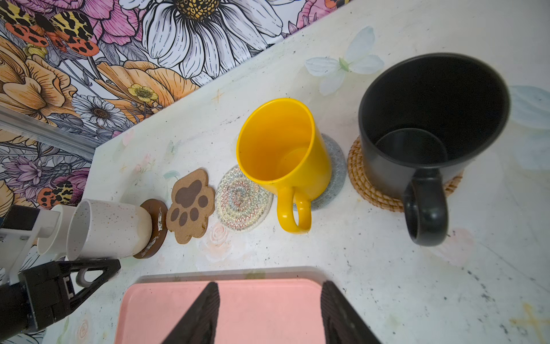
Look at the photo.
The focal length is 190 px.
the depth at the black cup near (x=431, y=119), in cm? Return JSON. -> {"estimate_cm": 18.2}
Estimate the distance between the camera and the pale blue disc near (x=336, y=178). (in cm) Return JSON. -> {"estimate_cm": 24.0}
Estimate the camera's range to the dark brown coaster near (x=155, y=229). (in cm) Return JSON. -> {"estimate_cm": 36.3}
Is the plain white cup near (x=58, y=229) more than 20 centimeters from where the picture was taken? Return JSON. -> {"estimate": true}
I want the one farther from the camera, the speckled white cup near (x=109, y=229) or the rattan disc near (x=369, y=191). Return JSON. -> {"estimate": "speckled white cup"}
